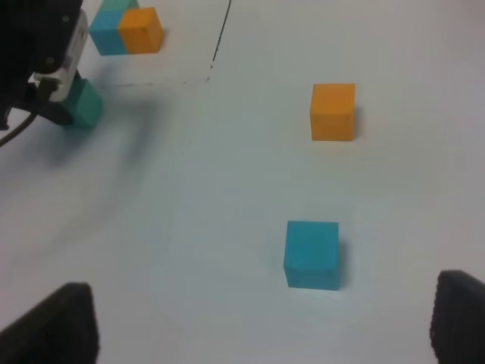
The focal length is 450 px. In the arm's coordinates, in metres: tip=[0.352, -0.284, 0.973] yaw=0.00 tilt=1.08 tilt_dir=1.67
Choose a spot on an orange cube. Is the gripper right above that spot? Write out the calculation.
Orange cube: pixel (333, 111)
Spot straight below the gripper: below the image
Error right in the image: about 0.049 m
Error up in the image: about 0.274 m
Image right, in the arm's axes = (cos(yaw), sin(yaw)) = (cos(0.00), sin(0.00)) = (1.000, 0.000)
Image up, in the arm's axes = (-sin(yaw), cos(yaw)) = (0.000, 1.000)
Move = error right * image right + error up * image up = 0.049 * (1.000, 0.000) + 0.274 * (0.000, 1.000) = (0.049, 0.274) m
New position = tip + move = (0.352, -0.284) + (0.049, 0.274) = (0.401, -0.010) m
Length of the move = sqrt(0.049^2 + 0.274^2) = 0.278 m
Lined up (within 0.02 m)? 0.278 >= 0.02, so no
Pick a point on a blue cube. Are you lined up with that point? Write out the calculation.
Blue cube: pixel (311, 254)
Spot straight below the gripper: below the image
Error right in the image: about 0.013 m
Error up in the image: about 0.129 m
Image right, in the arm's axes = (cos(yaw), sin(yaw)) = (cos(0.00), sin(0.00)) = (1.000, 0.000)
Image up, in the arm's axes = (-sin(yaw), cos(yaw)) = (0.000, 1.000)
Move = error right * image right + error up * image up = 0.013 * (1.000, 0.000) + 0.129 * (0.000, 1.000) = (0.013, 0.129) m
New position = tip + move = (0.352, -0.284) + (0.013, 0.129) = (0.365, -0.155) m
Length of the move = sqrt(0.013^2 + 0.129^2) = 0.130 m
Lined up (within 0.02 m)? 0.130 >= 0.02, so no
